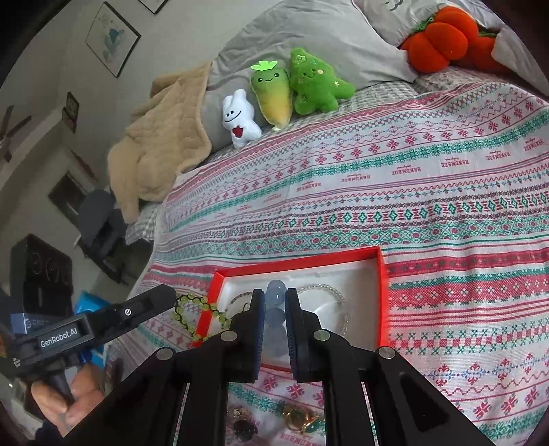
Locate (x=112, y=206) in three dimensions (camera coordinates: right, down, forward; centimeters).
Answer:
(-122.8, -26.5, 122.9)

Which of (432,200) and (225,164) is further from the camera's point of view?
(225,164)

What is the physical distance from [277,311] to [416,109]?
346mm

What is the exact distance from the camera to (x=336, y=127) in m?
0.314

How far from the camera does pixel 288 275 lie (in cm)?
19.3

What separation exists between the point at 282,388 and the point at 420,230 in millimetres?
204

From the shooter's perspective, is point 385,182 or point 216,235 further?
point 216,235

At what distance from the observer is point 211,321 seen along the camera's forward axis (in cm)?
21.2

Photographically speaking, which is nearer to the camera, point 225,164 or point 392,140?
point 392,140

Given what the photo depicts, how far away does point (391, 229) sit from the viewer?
0.639 feet

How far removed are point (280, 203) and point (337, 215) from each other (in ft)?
0.345

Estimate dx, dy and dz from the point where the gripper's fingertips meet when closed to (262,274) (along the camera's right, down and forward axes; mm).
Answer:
(-14, -3, 81)

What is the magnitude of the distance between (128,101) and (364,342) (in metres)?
2.060

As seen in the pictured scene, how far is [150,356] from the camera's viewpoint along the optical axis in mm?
60

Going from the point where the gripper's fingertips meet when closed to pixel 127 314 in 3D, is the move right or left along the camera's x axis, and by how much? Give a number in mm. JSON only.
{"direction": "left", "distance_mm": 102}

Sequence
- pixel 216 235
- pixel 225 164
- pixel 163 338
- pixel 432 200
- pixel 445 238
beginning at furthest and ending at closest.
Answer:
pixel 225 164 → pixel 216 235 → pixel 163 338 → pixel 432 200 → pixel 445 238

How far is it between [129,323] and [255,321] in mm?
96

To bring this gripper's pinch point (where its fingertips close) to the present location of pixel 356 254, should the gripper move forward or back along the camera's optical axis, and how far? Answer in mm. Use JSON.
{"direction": "forward", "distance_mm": 23}

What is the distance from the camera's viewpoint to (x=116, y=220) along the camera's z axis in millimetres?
1253

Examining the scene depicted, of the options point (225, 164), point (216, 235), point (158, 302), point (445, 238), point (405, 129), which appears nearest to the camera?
point (158, 302)

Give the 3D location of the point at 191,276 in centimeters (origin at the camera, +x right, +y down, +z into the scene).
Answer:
(-14.5, 6.1, 34.2)

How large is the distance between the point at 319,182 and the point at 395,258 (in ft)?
0.524

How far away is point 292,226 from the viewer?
0.267 meters

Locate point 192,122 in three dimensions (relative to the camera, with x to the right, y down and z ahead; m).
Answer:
(-0.319, -0.456, 0.677)

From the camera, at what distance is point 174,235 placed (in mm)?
508

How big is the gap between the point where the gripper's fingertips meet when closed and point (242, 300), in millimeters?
92

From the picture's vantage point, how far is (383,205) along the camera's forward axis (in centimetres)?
22.0
